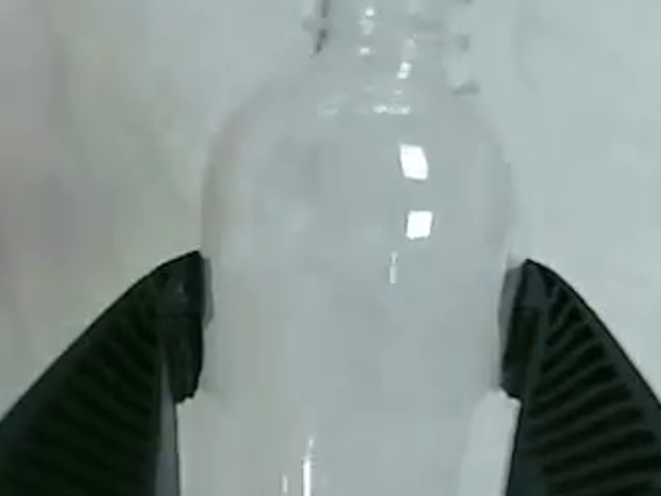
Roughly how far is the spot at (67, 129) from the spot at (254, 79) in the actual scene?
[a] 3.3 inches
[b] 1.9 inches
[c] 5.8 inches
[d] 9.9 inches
b
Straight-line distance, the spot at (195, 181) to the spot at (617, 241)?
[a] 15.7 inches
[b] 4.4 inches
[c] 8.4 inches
b
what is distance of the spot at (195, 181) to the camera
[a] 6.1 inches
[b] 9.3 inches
b
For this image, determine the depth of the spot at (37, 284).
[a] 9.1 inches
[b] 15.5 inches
a
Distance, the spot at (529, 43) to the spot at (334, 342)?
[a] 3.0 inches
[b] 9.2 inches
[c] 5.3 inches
c
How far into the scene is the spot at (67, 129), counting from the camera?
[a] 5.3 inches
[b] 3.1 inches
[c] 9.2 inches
c
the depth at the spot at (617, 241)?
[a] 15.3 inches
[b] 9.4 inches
b
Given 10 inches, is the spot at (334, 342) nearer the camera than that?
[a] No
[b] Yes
b
